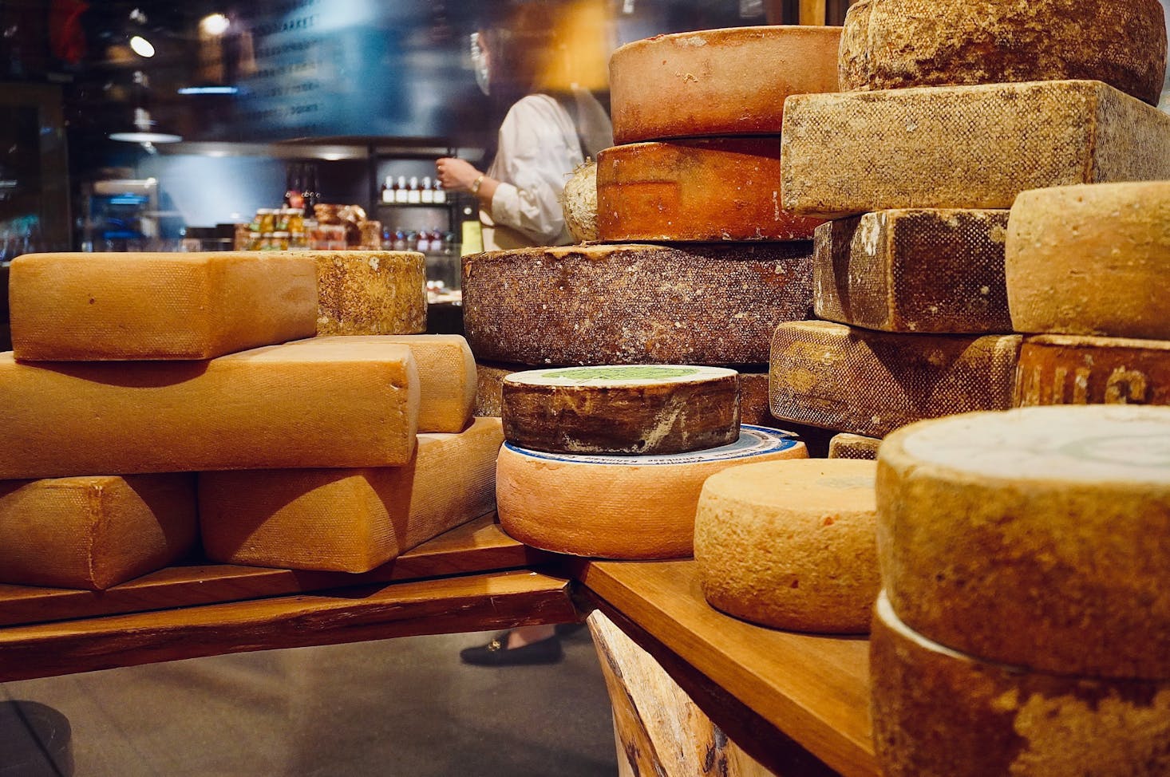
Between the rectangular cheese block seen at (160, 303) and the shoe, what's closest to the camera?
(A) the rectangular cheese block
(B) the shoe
A
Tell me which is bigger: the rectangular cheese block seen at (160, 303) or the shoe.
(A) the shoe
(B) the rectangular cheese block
B
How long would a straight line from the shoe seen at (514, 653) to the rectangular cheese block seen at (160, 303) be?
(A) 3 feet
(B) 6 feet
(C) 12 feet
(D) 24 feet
B
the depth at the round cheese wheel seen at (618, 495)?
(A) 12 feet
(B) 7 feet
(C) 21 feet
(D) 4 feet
B
